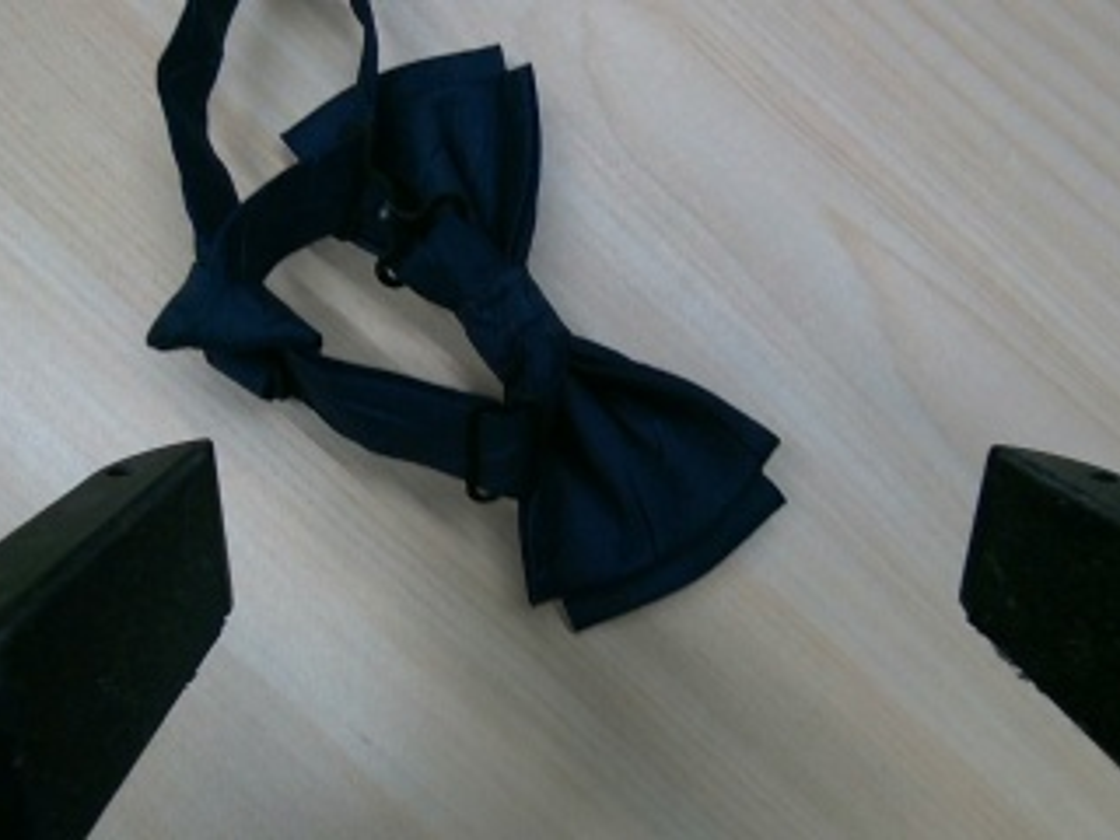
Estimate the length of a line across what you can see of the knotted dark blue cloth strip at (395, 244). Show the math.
Physical size: about 14.8 cm
Edge pixels: (158, 85), (781, 502)
Size in the image = sqrt((781 - 158)^2 + (502 - 85)^2) = 750 px
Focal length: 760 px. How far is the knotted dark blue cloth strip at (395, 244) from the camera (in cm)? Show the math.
Distance from the camera = focal length * physical size / size in the image = 760 * 14.8 / 750 = 15.0 cm
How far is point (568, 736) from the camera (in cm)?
15.3
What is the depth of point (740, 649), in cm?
15.7
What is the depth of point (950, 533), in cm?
16.2
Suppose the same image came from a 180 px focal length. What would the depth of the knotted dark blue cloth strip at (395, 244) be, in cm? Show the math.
Distance from the camera = focal length * physical size / size in the image = 180 * 14.8 / 750 = 3.6 cm
